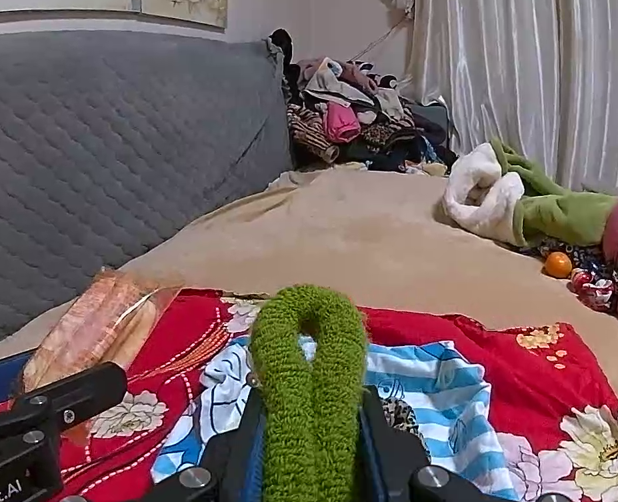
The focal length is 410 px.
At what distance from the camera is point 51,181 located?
733mm

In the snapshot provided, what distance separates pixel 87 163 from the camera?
82.5 centimetres

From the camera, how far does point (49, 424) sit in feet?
0.346

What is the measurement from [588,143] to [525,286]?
2.063 metres

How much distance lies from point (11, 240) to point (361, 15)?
2513mm

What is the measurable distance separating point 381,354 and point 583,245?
623mm

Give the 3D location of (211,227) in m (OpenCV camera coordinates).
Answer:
(-0.257, -0.064, 1.066)

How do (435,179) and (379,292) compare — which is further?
(435,179)

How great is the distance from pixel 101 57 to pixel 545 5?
7.970 ft

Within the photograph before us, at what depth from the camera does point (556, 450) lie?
0.360 m

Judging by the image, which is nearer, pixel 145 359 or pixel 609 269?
pixel 145 359

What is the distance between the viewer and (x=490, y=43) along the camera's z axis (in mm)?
2100

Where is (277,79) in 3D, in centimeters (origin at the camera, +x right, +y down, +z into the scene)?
(-14.3, -78.8, 175.3)

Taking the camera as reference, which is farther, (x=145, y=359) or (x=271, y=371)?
(x=145, y=359)

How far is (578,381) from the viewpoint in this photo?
430mm

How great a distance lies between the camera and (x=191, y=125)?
1184mm

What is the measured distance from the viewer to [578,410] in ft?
1.268

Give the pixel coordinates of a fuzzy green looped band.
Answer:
(309, 413)
